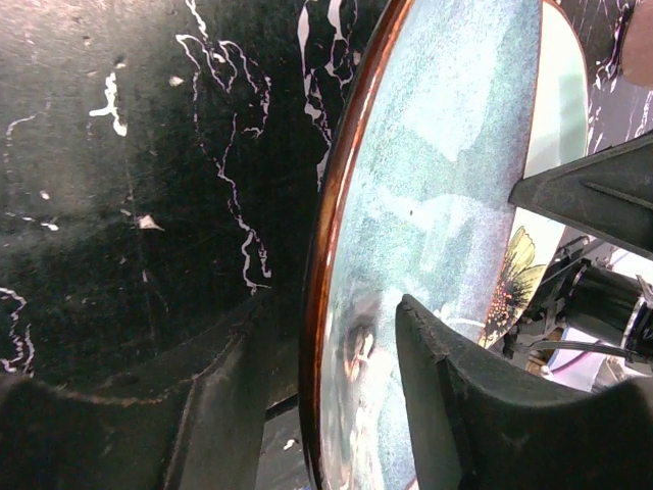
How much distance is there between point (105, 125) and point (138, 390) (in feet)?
0.272

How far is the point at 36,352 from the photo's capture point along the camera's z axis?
127 millimetres

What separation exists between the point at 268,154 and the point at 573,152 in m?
0.214

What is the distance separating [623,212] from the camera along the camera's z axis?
0.216 m

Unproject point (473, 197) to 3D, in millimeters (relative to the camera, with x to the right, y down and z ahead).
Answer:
(72, -23, 213)

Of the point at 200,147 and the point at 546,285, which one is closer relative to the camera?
the point at 200,147

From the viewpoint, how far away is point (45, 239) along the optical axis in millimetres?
120

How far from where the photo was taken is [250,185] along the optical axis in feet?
0.513

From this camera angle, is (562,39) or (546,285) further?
(546,285)

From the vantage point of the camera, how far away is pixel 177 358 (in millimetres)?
89

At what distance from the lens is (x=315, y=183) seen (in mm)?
175

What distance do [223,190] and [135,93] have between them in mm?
40

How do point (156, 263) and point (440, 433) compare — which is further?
point (156, 263)

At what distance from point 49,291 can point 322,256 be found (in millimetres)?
82

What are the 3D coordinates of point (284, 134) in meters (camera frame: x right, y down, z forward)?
(-0.015, -0.039, 0.159)

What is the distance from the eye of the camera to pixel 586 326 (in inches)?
15.30

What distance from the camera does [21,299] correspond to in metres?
0.121

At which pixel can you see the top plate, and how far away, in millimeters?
[428,184], 173 millimeters
